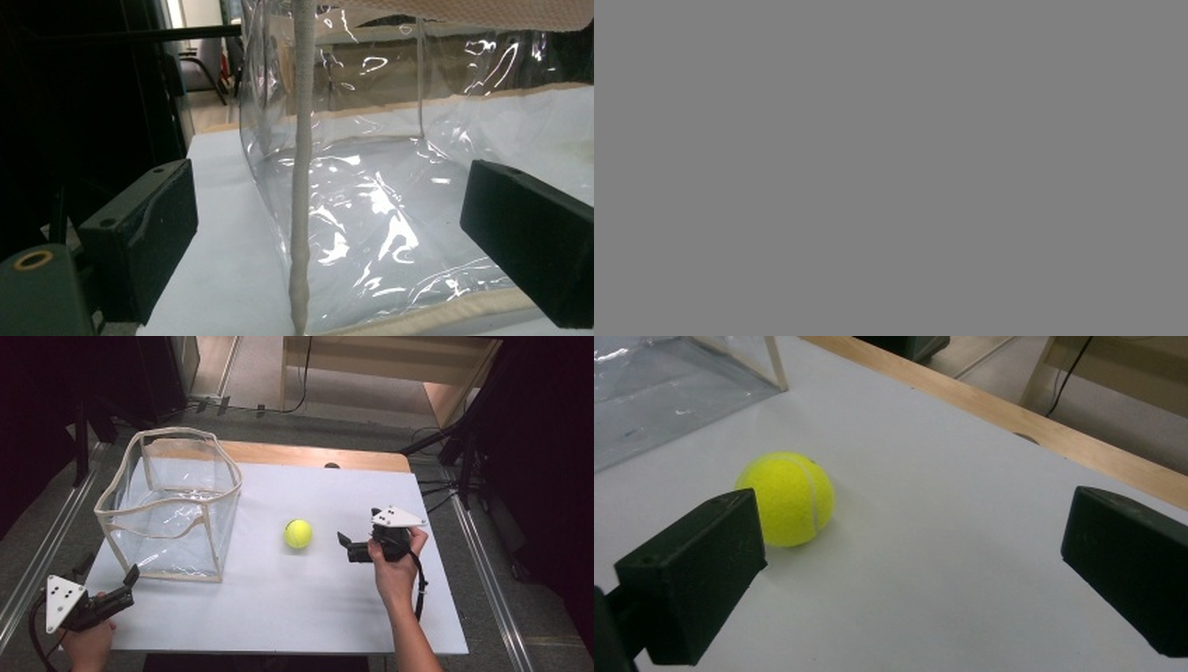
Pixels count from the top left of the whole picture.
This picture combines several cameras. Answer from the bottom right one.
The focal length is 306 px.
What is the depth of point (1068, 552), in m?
0.087
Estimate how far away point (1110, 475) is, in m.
0.344
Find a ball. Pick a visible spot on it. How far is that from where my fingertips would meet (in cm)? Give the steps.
Where the fingertips would meet: at (914, 521), depth ≈ 11.2 cm
Ball: at (787, 499), depth ≈ 18.8 cm
Forward = object depth − fingertip depth = 18.8 − 11.2 = 7.6 cm
Right of the fingertips ≈ -7.2 cm
Down from the fingertips ≈ -0.9 cm
Distance = √(forward² + right² + down²) = √(7.6² + (-7.2)² + (-0.9)²) = 10.5 cm
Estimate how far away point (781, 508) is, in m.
0.188
